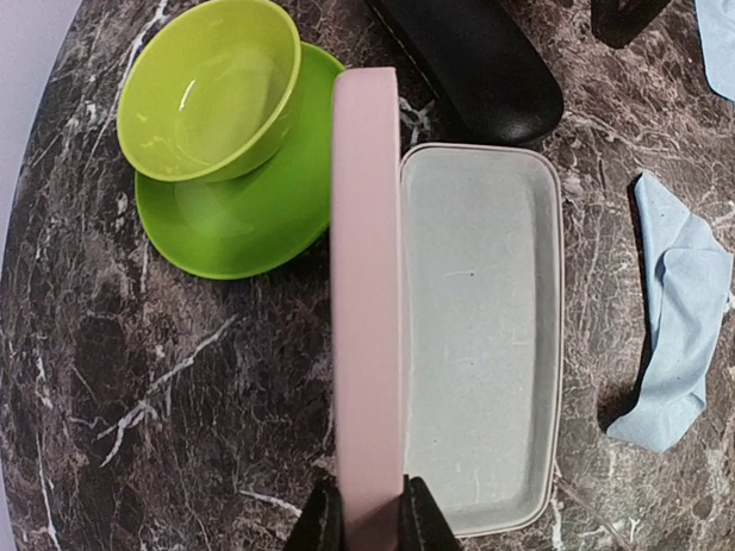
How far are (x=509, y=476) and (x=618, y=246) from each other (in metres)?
0.129

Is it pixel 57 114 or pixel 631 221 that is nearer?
pixel 631 221

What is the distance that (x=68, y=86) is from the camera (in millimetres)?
284

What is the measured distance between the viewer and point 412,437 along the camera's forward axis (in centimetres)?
16.2

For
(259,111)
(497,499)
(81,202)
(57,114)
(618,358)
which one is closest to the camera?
(497,499)

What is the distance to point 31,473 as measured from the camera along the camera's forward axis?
0.829ft

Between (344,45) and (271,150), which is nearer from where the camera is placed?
(271,150)

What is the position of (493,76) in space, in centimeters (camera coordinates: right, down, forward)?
(6.2, -9.7, 17.7)

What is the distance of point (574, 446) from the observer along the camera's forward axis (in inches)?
7.16

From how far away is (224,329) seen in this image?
0.225 m

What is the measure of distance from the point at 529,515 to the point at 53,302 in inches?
13.81

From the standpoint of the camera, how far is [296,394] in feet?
0.699

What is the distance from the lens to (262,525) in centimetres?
20.9

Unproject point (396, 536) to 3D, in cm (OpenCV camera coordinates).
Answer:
(0.7, 5.8, 7.8)

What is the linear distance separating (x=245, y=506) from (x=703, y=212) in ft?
1.052

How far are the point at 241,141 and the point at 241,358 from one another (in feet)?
0.410

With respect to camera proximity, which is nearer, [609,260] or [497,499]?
[497,499]

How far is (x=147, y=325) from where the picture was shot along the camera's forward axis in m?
0.236

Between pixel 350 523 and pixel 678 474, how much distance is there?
208mm

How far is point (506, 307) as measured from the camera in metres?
0.162

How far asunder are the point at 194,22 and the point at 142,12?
0.509 ft

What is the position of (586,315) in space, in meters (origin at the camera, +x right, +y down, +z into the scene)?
(0.112, 0.020, 0.188)

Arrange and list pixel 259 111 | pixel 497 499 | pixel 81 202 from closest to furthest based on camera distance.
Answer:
pixel 497 499 → pixel 259 111 → pixel 81 202
